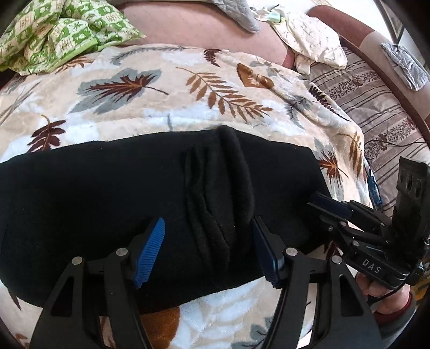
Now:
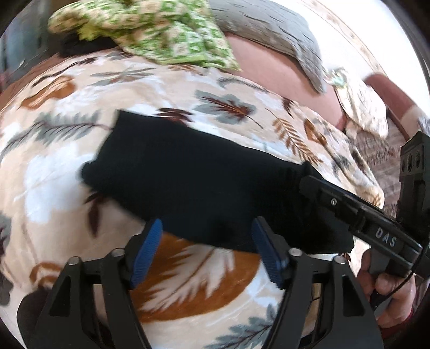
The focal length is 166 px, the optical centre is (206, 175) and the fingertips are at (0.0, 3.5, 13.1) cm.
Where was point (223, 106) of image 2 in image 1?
[111, 88]
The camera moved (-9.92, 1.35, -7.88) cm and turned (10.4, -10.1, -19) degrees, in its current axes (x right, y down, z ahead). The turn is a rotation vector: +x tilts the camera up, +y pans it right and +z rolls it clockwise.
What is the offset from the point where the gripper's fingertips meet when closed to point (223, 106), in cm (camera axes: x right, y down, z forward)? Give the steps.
In image 1: (111, 88)
Lens distortion: too large to triangulate
Depth by eye ≈ 32.1 cm
Right of the camera ≈ 3.5 cm
Down from the camera ≈ -14.3 cm
Offset = (right, down, depth) - fingertips = (3.5, -14.3, 32.1) - (0.0, 3.5, 13.1) = (3.5, -17.8, 19.0) cm
Between the fingers? no
